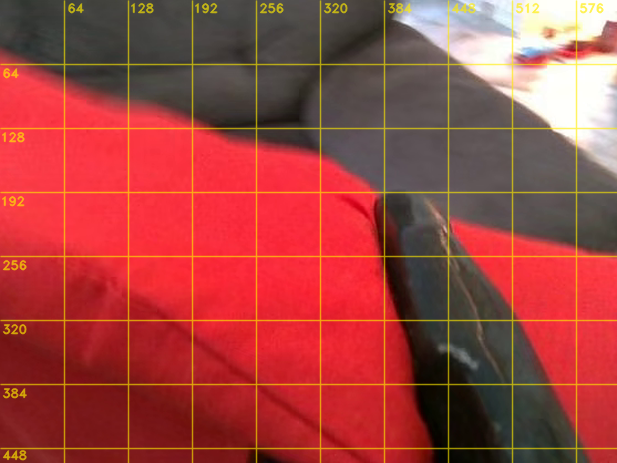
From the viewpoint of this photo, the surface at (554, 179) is 19 inches away.
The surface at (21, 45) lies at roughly 32 inches from the camera.
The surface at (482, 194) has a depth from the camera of 19 inches.
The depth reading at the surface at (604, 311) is 3 inches.
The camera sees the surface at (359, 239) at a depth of 3 inches.
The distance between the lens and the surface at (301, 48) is 33 inches.
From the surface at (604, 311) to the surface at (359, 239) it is 2 inches.
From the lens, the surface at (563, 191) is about 18 inches away.
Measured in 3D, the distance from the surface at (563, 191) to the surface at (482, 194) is 3 inches.
